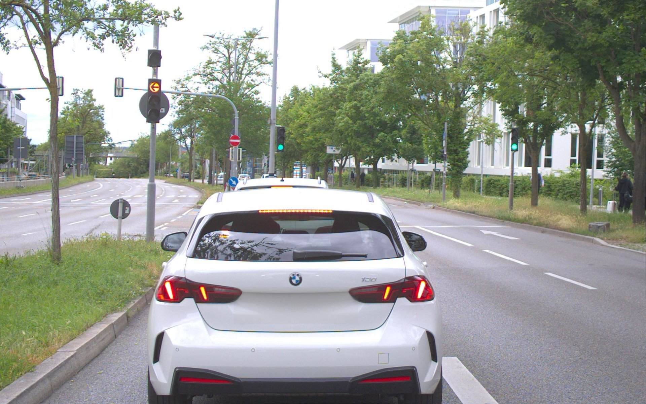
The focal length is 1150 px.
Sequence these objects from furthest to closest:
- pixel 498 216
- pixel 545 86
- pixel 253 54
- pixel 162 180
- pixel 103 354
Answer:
1. pixel 253 54
2. pixel 498 216
3. pixel 545 86
4. pixel 162 180
5. pixel 103 354

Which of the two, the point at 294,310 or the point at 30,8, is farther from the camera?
the point at 30,8

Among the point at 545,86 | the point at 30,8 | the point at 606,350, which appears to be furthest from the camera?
the point at 545,86

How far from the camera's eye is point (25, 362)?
27.2 feet

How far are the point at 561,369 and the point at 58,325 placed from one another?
4.36 meters

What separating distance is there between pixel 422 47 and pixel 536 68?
22778 mm

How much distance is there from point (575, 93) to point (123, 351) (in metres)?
29.5

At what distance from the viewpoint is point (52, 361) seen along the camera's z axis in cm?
893

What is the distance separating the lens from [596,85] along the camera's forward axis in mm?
34746

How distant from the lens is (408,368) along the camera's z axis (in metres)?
6.46

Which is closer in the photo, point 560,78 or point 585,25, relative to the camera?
point 585,25

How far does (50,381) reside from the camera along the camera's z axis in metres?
7.95

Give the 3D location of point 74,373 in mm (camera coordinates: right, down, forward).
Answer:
(-1862, 1318, 8705)

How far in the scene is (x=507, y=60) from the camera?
38.1 m

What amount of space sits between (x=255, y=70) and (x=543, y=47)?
1769 inches

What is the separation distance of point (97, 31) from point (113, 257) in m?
3.48

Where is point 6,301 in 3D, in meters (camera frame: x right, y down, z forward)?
(-3.34, 1.09, 12.28)

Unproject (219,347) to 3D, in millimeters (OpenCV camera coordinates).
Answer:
(-568, 838, 6490)

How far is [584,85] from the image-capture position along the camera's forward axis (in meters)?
34.4

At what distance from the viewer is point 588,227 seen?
32.5 metres

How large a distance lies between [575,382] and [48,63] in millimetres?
9501

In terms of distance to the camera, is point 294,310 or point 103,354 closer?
point 294,310

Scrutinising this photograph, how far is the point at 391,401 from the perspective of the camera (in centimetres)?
647
